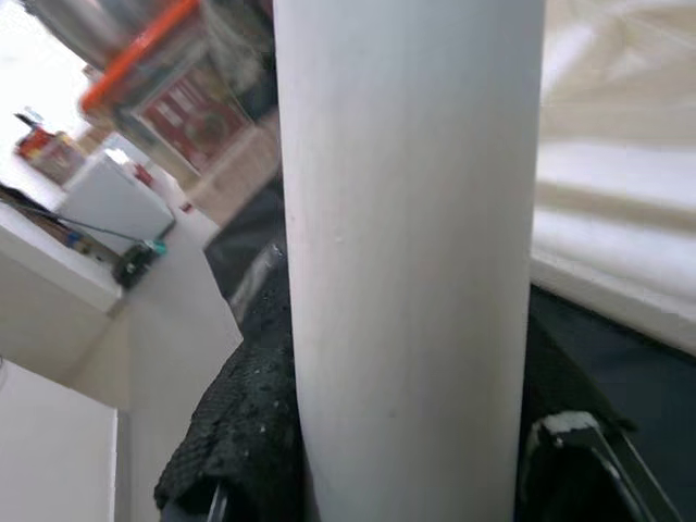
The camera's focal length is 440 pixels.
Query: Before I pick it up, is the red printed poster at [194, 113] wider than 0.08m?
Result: yes
